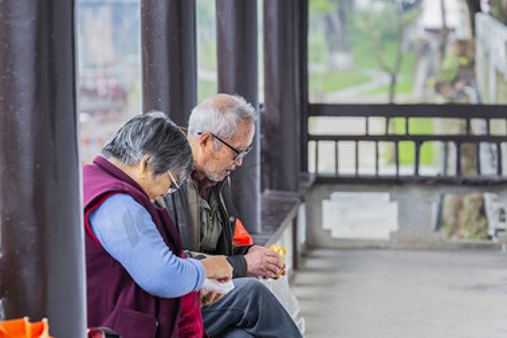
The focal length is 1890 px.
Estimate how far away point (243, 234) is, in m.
7.837
